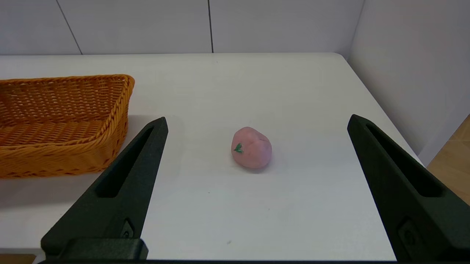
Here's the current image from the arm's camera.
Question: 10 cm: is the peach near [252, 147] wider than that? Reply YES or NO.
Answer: NO

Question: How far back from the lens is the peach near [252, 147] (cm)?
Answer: approx. 30.7 cm

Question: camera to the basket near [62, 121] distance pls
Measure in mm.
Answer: approx. 416 mm

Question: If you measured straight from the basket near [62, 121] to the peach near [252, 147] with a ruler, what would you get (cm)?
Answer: approx. 34.7 cm

